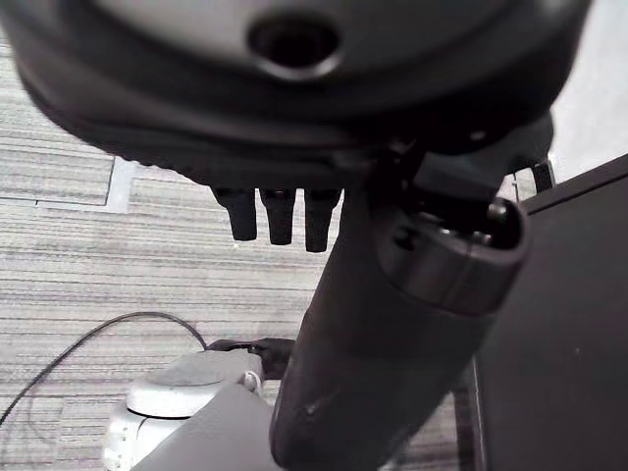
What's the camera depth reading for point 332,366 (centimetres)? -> roughly 7.6 centimeters
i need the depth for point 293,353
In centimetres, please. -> roughly 10.8 centimeters
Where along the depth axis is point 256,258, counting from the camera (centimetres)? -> roughly 58.7 centimeters
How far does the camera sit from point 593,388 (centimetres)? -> roughly 24.8 centimeters
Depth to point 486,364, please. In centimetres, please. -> roughly 37.1 centimeters
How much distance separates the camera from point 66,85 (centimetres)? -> roughly 4.4 centimeters
